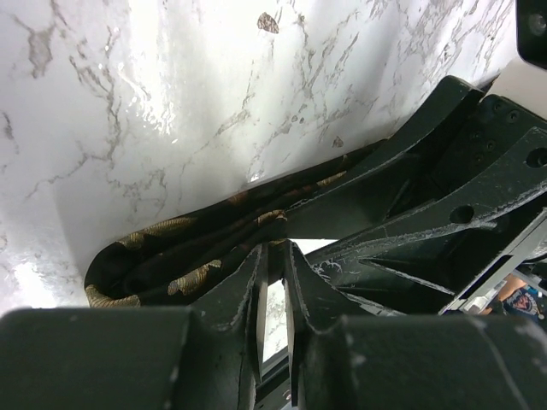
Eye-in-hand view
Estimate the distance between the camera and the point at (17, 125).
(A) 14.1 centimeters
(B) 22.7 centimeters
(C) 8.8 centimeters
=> (C)
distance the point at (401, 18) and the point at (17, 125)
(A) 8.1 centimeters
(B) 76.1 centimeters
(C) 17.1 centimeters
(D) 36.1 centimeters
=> (C)
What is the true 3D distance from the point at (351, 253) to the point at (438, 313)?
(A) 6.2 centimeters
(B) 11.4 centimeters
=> (A)
